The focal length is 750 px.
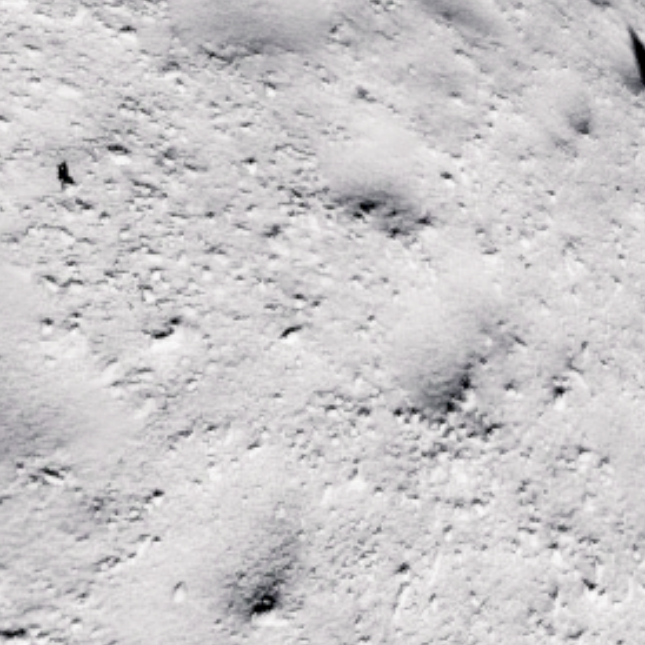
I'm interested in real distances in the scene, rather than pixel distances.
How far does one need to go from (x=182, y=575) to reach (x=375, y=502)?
94 cm

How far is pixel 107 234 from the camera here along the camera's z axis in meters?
3.36

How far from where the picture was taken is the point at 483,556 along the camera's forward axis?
367 centimetres

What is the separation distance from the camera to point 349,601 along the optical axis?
10.6 feet

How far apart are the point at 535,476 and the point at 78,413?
2381 mm

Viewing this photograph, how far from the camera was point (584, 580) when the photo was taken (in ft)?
12.9

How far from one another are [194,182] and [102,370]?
1047 mm

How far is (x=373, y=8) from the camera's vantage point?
4898 mm

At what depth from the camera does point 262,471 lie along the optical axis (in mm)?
3275

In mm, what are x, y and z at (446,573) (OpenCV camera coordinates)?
(605, 1191, 3527)

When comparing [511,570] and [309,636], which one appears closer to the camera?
[309,636]

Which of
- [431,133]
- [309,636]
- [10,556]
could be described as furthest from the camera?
[431,133]

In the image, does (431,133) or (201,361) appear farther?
(431,133)

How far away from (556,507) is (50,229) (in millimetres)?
2874

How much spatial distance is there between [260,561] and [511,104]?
3.70 m

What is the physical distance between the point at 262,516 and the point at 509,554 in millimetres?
1375

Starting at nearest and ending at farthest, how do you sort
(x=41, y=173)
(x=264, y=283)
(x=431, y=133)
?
(x=41, y=173), (x=264, y=283), (x=431, y=133)

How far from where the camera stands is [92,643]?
274 centimetres

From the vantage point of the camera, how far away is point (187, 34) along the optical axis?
4.00m

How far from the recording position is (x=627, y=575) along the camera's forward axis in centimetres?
411

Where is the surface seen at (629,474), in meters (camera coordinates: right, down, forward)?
(1.92, 0.94, 4.44)

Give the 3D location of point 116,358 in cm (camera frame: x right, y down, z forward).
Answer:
(-79, 15, 316)
